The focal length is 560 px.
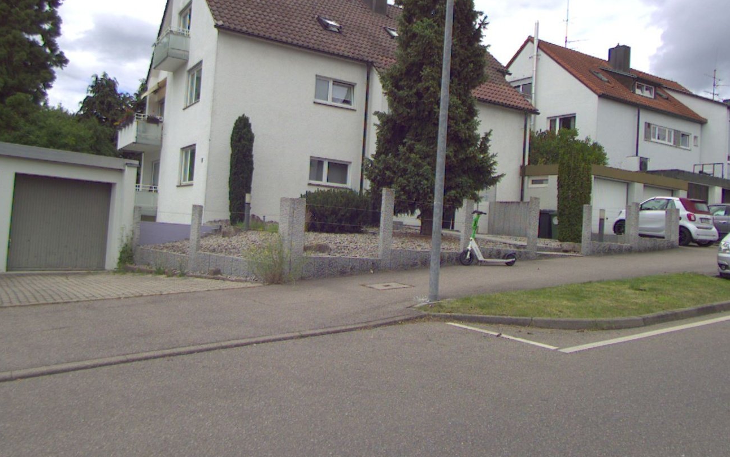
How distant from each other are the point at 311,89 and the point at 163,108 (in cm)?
696

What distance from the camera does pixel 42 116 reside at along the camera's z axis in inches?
1022

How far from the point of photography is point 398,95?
14215mm

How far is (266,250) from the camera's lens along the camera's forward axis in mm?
10097

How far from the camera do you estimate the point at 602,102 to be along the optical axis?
32474 mm

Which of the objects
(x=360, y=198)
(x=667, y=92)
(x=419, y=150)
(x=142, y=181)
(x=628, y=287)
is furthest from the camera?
(x=667, y=92)

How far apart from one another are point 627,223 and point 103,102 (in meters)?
27.6

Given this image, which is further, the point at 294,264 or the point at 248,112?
the point at 248,112

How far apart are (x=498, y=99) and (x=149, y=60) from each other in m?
15.5

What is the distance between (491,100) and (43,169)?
16.7 m

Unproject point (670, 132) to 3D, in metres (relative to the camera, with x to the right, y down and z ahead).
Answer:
(18.67, -5.78, 36.43)

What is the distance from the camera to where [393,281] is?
31.7ft

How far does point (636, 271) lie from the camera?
1145 cm

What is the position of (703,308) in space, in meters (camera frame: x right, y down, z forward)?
(4.91, 1.10, 8.88)

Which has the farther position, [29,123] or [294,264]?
[29,123]

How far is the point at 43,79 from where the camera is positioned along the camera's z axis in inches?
1060

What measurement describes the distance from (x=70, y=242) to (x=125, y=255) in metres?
1.31

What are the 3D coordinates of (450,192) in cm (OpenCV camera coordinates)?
(213, -90, 1437)

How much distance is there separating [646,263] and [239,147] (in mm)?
10937

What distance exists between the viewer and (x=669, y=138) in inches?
1436

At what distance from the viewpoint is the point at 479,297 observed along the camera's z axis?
8297 millimetres

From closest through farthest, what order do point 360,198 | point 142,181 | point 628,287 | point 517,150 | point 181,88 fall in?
1. point 628,287
2. point 360,198
3. point 181,88
4. point 142,181
5. point 517,150

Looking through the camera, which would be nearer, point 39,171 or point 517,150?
point 39,171
